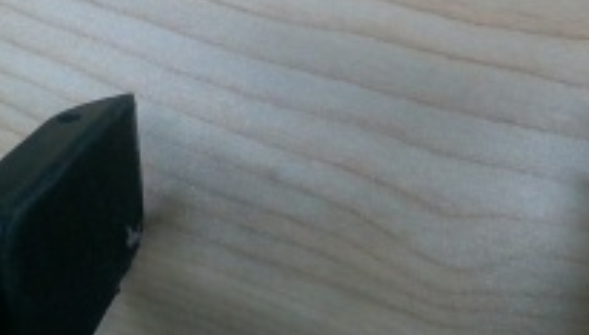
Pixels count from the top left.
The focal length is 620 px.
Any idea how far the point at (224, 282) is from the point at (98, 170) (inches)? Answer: roughly 1.8 in
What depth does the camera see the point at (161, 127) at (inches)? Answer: 5.1 in from the camera.
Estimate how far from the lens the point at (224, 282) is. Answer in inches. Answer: Looks like 4.8 in.
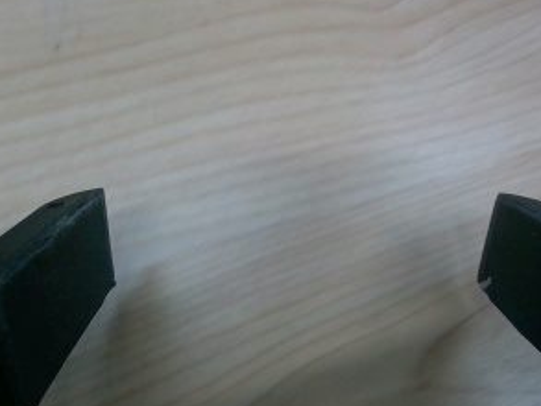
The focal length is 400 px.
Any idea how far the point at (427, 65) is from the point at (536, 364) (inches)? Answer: roughly 3.9 in
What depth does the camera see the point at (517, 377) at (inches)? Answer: 3.8 in from the camera.
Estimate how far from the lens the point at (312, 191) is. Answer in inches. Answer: Looks like 4.7 in.
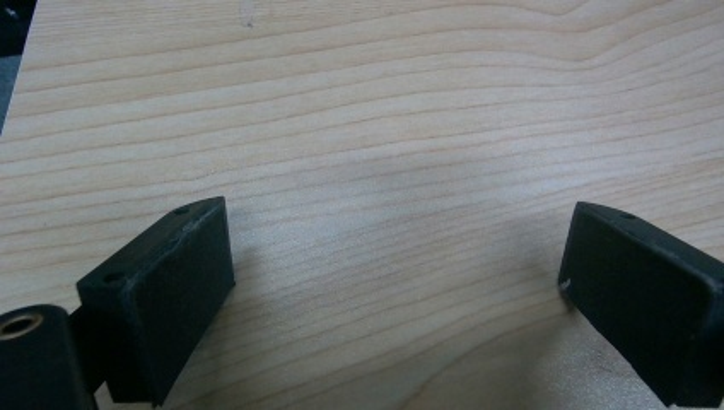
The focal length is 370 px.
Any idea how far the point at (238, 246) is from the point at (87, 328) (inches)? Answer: roughly 1.9 in
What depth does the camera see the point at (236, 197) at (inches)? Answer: 4.4 in from the camera.
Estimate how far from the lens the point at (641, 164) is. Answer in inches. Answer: Looks like 4.6 in.
